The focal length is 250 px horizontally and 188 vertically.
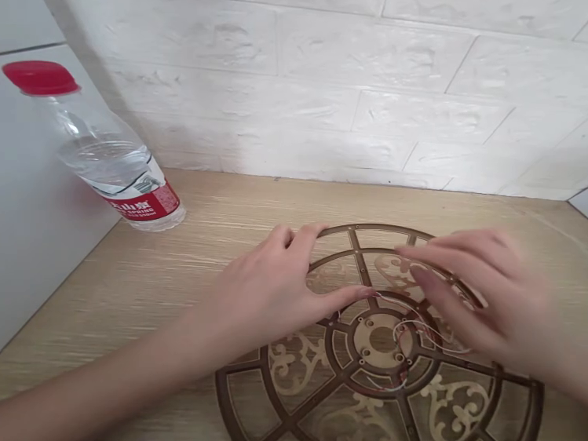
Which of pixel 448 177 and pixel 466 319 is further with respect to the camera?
pixel 448 177

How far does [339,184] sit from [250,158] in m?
0.161

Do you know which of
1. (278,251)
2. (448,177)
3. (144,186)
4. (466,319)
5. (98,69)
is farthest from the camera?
(448,177)

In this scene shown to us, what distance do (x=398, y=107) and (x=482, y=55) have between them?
0.342 feet

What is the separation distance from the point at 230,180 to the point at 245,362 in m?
0.330

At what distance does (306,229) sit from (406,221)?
210 millimetres

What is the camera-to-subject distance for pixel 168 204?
309 mm

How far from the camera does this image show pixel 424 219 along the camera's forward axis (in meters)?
0.359

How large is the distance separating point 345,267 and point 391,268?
4.5 centimetres

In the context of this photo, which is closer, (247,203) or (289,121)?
(289,121)

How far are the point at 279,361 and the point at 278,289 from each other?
8.2 centimetres

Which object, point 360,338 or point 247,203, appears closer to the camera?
point 360,338

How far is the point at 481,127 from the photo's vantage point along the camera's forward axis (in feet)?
0.977

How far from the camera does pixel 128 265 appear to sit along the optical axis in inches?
12.29

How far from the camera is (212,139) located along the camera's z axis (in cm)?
38.2

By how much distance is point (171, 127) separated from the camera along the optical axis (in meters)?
0.368

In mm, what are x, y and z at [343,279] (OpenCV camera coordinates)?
(47, 71, 230)

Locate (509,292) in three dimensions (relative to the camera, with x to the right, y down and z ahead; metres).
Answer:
(0.121, 0.054, 0.130)

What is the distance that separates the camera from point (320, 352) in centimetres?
20.8

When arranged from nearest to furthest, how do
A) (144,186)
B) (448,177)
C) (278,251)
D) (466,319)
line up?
(466,319)
(278,251)
(144,186)
(448,177)

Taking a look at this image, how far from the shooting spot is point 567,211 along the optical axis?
38.0cm

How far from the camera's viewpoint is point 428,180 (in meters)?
0.406

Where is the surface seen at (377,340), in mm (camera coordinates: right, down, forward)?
(81, 151, 243)
